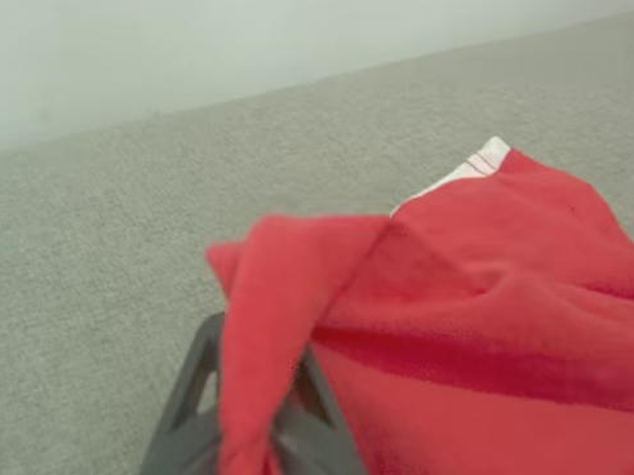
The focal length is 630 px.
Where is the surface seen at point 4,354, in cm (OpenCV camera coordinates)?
(-10.5, 3.9, 19.6)

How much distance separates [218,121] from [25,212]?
0.125 m

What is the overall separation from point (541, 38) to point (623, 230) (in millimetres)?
240

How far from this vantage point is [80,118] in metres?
0.501

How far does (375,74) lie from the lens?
0.420 metres

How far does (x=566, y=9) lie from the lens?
0.743m

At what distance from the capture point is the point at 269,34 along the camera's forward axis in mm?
559

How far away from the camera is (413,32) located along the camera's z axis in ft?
2.122

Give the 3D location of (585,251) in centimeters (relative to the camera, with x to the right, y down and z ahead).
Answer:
(8.6, 0.5, 21.7)

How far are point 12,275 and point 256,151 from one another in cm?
13.8

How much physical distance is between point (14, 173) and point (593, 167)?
0.281 m

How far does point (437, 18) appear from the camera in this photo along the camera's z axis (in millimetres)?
653

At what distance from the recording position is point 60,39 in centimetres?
46.2

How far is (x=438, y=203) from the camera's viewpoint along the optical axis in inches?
10.10

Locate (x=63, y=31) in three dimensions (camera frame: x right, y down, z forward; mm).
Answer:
(-187, -153, 460)

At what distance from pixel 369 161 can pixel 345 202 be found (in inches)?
1.58

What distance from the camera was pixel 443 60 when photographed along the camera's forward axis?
0.438m
